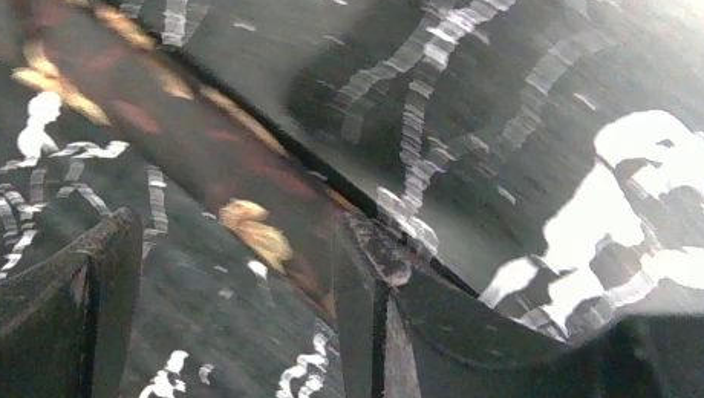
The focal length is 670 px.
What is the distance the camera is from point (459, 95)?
0.623ft

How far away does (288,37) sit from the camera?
197 mm

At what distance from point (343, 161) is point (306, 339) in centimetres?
6.7

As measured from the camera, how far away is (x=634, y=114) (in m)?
0.180

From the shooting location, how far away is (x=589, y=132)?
0.185m

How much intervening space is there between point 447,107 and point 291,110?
0.156 ft

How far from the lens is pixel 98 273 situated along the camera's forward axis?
0.107 m

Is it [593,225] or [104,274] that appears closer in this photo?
[104,274]

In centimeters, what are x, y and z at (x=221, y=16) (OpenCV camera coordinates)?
(-4.1, -5.7, 20.0)

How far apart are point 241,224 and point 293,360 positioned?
6.1cm

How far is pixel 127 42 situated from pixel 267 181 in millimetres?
65

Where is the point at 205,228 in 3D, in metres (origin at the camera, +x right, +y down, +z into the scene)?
(-0.051, 0.010, 0.230)

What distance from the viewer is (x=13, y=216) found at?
0.253 metres

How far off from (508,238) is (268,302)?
8.5 centimetres

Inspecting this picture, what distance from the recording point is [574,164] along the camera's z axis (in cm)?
18.9

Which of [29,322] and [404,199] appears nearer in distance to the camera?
[29,322]

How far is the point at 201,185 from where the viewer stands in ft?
0.677

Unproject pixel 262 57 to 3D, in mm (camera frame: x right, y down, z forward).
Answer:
(-28, -44, 201)

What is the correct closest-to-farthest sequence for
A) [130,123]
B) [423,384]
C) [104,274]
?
[423,384] → [104,274] → [130,123]

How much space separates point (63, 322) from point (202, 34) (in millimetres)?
134

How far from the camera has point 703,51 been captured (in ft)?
0.561

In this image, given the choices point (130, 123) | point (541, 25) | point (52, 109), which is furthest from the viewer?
point (52, 109)
